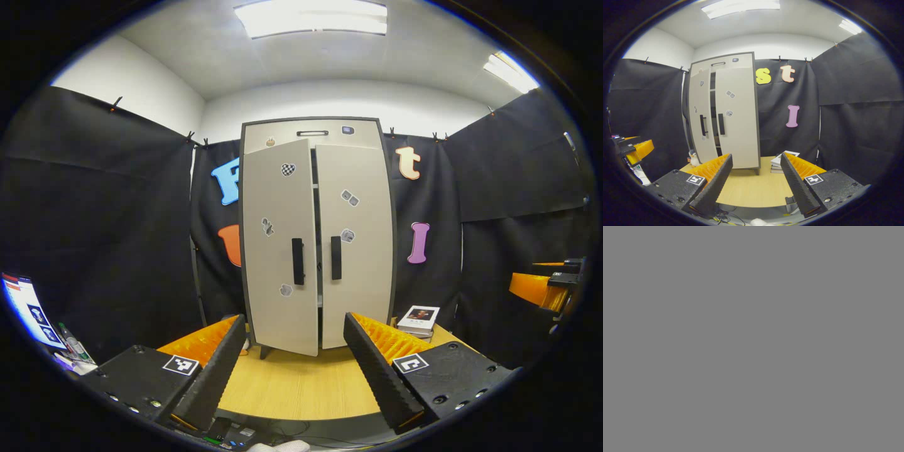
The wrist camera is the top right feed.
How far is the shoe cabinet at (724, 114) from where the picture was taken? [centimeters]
60.6 centimeters
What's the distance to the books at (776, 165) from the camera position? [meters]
0.729 meters
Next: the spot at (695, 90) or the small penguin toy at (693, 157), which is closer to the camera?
The spot at (695, 90)
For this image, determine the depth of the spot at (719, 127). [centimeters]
60.0 centimeters
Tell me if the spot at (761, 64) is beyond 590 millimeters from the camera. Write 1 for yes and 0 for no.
1
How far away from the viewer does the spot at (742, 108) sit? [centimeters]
61.5 centimeters
